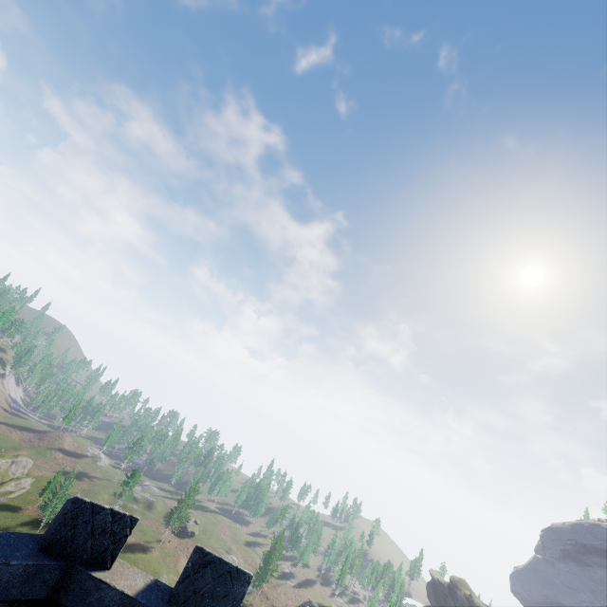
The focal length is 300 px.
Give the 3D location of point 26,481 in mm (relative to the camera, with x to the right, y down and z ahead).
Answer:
(-57672, 36969, 63094)

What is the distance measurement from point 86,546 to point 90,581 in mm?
579

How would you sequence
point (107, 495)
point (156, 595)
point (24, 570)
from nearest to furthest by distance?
point (24, 570) < point (156, 595) < point (107, 495)

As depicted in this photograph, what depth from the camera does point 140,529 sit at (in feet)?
232

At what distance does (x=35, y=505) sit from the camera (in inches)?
2350

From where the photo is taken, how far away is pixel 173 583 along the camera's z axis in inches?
2341

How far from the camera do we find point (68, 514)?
589 cm

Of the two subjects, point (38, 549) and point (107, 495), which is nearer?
point (38, 549)

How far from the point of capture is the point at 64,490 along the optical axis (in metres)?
55.7

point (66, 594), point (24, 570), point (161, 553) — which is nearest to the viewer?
point (24, 570)

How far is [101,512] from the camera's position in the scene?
6.13 m

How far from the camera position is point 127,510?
76688mm

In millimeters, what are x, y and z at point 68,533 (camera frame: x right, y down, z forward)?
(-4526, 4434, 5852)

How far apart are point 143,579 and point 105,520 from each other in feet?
5.01

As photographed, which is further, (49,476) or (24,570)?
(49,476)

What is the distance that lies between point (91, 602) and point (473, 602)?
109m

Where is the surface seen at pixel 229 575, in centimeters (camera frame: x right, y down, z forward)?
(-154, 562, 627)

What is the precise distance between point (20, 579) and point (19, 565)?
25 centimetres

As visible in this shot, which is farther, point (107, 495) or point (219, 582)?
point (107, 495)

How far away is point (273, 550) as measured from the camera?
70.9m

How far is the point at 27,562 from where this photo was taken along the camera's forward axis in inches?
207

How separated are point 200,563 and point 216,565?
13.1 inches

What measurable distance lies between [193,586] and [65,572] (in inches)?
92.9
